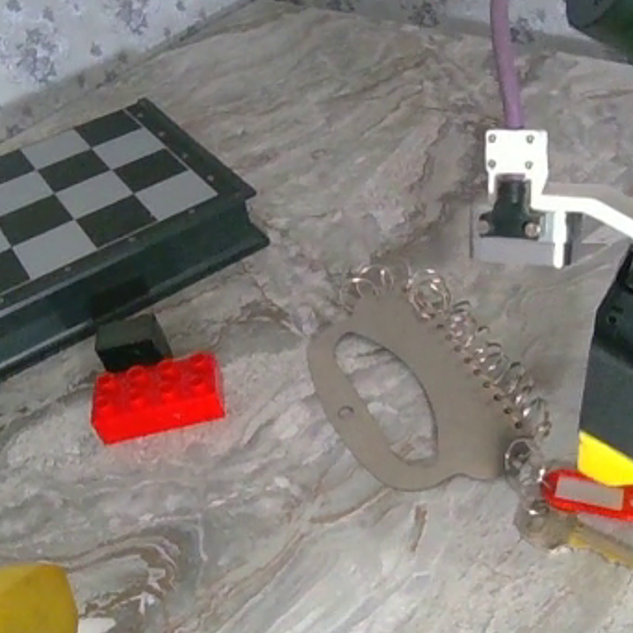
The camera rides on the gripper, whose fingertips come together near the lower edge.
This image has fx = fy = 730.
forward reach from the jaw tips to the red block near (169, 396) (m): 0.250
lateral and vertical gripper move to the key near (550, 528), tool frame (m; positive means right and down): +0.052, +0.146
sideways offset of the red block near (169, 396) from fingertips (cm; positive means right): -13.4
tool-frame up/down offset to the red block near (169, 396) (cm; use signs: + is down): +11.7
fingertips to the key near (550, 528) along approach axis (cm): 18.7
